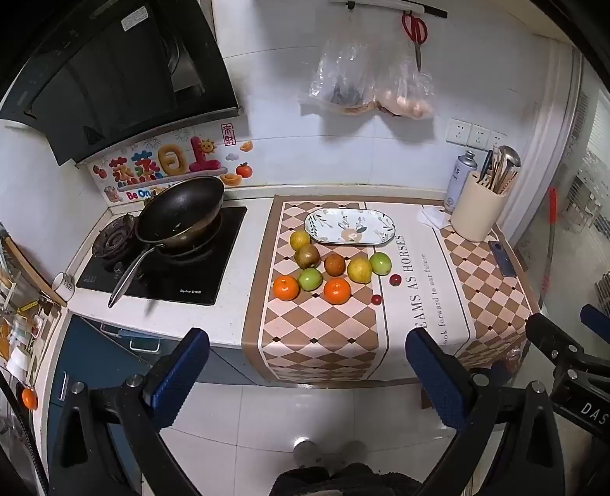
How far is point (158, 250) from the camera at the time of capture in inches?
24.55

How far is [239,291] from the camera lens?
1.972ft

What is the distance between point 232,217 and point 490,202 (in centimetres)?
86.1

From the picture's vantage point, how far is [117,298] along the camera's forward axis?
0.413 meters

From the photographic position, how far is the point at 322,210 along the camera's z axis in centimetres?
76.9

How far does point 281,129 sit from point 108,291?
80.7 cm

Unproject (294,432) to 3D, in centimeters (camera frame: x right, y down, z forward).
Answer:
(-5.4, 90.5, 92.1)

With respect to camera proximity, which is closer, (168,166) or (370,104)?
(370,104)

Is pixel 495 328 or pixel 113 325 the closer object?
pixel 495 328

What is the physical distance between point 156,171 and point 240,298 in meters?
0.663

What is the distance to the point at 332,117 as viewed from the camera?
659mm

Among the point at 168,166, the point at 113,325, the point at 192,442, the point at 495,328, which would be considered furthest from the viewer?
the point at 192,442

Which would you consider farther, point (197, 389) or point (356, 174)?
point (197, 389)

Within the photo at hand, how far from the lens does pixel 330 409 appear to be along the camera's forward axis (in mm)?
997

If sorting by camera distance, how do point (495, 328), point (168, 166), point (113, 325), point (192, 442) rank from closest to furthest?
point (495, 328) → point (113, 325) → point (168, 166) → point (192, 442)

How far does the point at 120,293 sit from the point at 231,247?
0.366 meters

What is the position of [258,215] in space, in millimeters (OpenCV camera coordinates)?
(-162, -111, 812)

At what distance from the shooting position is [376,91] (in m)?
0.539

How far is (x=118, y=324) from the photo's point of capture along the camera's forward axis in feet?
1.748

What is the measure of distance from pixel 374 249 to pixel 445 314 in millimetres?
276

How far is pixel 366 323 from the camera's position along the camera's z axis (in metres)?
0.520

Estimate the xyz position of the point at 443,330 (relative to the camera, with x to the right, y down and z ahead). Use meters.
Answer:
(0.336, 0.197, 0.482)

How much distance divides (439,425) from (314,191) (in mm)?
1331
